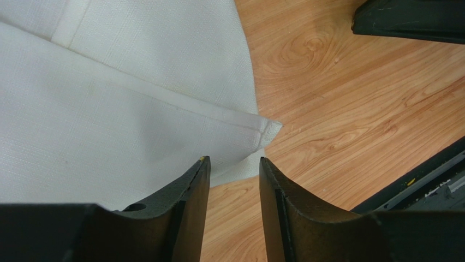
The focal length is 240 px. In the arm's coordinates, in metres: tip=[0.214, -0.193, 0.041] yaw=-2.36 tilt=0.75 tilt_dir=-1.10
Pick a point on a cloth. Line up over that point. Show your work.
Cloth: at (128, 90)
Going straight down, the gripper lands at: (224, 151)
Error right in the picture ≈ -0.063 m
Error up in the picture ≈ 0.044 m
Picture right, in the arm's axes = (cos(yaw), sin(yaw)) = (cos(-2.36), sin(-2.36)) = (-0.710, -0.704)
Picture up, in the arm's axes = (-sin(yaw), cos(yaw)) = (0.704, -0.710)
Move = error right * picture right + error up * picture up = -0.063 * (-0.710, -0.704) + 0.044 * (0.704, -0.710) = (0.076, 0.013) m
Goal = tip + move = (0.214, -0.193) + (0.076, 0.013) = (0.290, -0.180) m
Length of the move = sqrt(0.076^2 + 0.013^2) = 0.077 m
Lined up before the move (within 0.02 m)? 0.077 >= 0.02, so no
